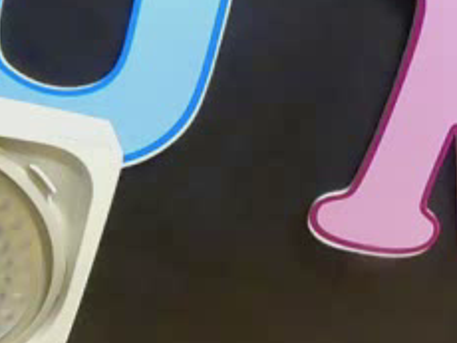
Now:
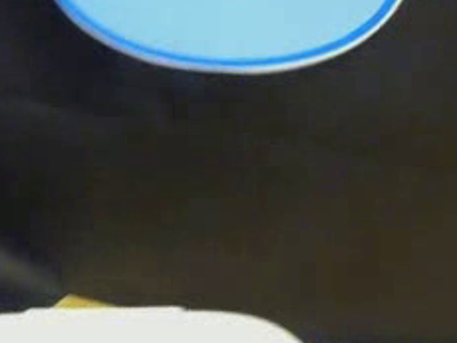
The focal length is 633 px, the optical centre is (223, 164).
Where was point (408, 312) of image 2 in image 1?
out of view
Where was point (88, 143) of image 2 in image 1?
out of view
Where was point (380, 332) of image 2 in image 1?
out of view
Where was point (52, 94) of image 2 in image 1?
out of view
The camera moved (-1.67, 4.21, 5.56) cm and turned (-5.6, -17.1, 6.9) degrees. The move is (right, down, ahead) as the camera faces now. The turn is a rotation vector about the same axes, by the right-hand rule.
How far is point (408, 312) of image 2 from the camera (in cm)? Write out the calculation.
In image 1: out of view, so can't triangulate
Depth ≈ 55.9 cm
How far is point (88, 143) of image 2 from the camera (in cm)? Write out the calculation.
In image 1: out of view, so can't triangulate
Depth ≈ 54.5 cm
